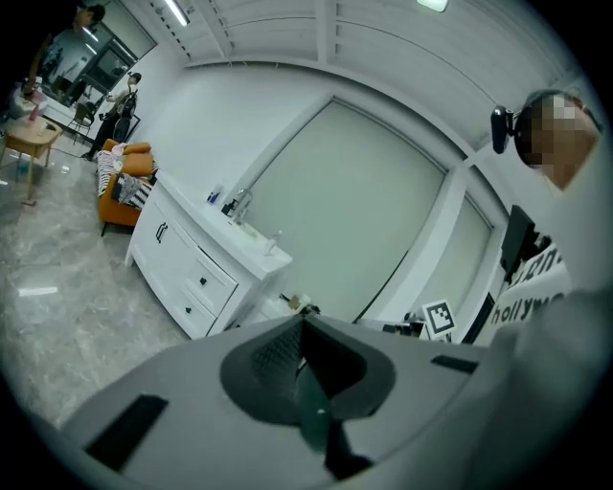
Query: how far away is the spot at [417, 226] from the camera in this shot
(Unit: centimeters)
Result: 117.2 cm.
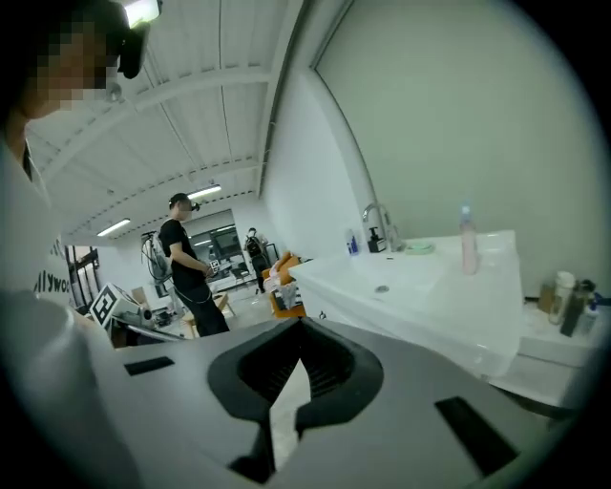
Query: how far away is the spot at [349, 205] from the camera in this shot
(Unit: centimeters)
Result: 97.0 cm.
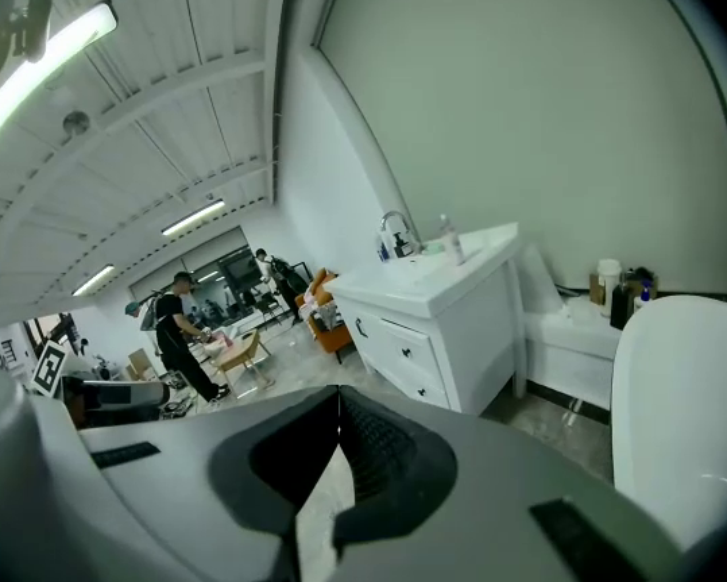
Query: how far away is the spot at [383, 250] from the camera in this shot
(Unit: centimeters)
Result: 129.9 cm.
